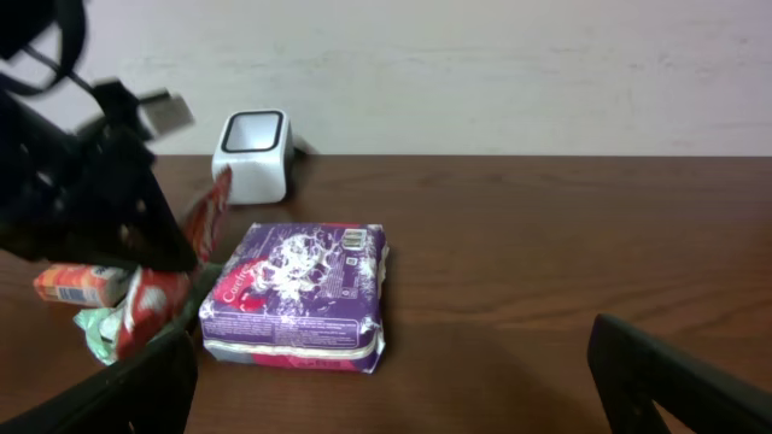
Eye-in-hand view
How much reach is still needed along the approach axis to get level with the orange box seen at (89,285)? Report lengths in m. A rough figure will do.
0.20 meters ahead.

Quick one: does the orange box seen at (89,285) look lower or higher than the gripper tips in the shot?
The orange box seen at (89,285) is higher in the shot.

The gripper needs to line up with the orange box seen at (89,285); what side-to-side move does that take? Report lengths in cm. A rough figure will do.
Around 25 centimeters to the left.

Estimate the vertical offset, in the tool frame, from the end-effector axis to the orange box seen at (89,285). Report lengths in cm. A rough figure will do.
It's 12 centimeters down.

